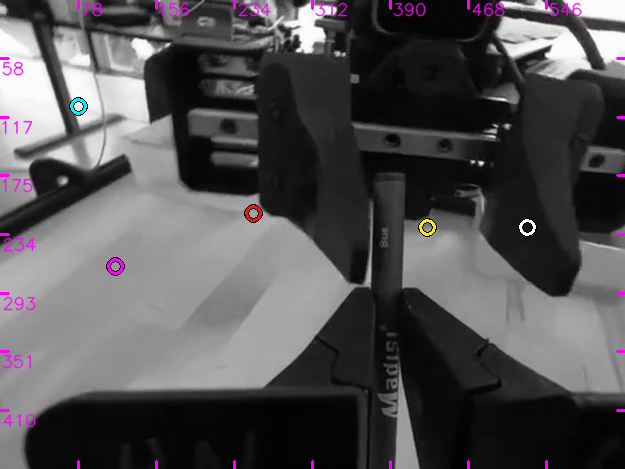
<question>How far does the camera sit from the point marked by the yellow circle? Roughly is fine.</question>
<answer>53 cm</answer>
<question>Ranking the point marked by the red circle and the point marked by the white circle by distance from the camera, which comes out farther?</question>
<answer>The point marked by the red circle</answer>
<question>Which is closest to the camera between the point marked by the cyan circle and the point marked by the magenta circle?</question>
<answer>The point marked by the magenta circle</answer>
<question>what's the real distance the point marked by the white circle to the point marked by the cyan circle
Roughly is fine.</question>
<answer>367 cm</answer>
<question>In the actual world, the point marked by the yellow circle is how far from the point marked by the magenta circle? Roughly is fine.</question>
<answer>36 cm</answer>
